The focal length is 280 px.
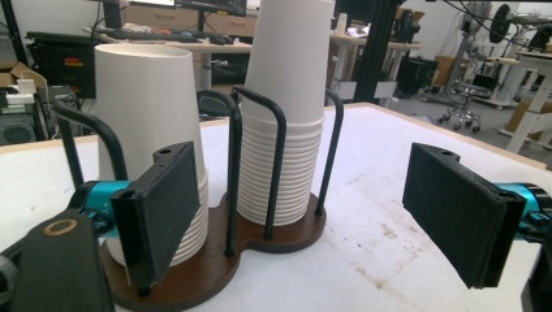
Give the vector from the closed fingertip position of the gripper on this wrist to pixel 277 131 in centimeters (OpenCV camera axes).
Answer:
(-0.8, -2.4, 8.5)

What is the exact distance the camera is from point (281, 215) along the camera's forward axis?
25.6cm

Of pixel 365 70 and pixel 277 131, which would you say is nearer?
pixel 277 131

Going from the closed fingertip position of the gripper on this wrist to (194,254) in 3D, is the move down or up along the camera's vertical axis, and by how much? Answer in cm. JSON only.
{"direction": "down", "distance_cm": 6.9}

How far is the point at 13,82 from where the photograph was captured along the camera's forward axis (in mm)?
1279

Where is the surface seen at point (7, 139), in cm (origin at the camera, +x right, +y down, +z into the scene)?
(-112.9, -6.8, 117.7)

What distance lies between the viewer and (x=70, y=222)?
2.50 inches

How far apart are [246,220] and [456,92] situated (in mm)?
4547

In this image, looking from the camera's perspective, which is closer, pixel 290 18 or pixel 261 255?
pixel 290 18

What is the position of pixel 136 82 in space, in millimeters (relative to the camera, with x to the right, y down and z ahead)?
(-75, -39, 150)

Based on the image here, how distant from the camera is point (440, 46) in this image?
4.325 m

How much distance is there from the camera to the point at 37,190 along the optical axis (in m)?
0.286

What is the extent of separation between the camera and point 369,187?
1.200 feet

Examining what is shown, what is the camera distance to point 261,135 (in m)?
0.226

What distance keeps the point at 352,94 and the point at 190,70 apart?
7.841 ft

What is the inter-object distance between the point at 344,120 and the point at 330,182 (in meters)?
0.280

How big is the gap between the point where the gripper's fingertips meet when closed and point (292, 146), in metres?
0.113

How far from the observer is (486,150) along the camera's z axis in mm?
552

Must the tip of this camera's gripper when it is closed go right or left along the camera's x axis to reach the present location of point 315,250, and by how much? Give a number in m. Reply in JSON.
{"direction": "right", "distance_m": 0.026}

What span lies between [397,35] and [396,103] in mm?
854

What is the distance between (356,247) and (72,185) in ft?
0.988

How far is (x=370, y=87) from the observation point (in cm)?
149.8

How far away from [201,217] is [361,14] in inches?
112.44

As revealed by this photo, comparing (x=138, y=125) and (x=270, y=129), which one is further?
(x=270, y=129)

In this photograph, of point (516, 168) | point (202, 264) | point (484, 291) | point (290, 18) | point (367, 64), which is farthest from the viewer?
point (367, 64)

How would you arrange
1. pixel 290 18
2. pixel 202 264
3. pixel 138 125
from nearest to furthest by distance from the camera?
pixel 138 125 < pixel 290 18 < pixel 202 264

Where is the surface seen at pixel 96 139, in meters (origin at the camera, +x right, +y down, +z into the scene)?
(-0.255, -0.023, 0.399)
